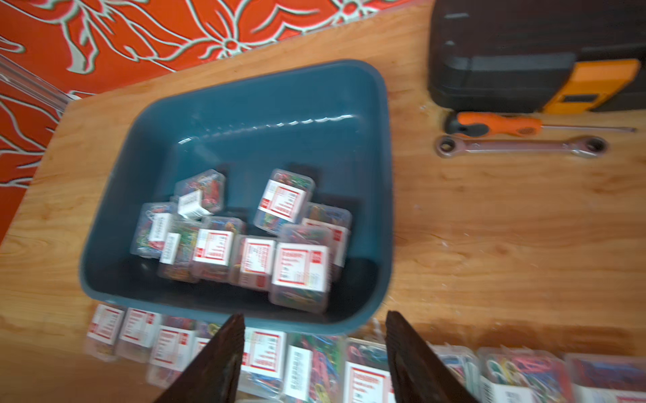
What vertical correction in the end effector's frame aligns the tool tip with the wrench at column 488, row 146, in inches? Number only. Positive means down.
-1.0
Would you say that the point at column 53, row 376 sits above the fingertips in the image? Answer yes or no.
No.
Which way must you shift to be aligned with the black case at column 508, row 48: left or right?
right
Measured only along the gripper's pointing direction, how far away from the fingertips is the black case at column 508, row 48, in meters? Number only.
0.172
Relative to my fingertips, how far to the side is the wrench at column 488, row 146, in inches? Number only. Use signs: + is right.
7.0
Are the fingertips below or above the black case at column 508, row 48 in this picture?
Below.
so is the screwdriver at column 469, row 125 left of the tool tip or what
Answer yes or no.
No.
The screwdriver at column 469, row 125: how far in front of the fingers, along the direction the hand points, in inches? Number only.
6.9
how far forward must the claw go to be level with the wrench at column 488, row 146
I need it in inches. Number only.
6.8
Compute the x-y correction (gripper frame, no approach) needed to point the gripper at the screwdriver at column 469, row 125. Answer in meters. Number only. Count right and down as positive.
0.155, -0.046
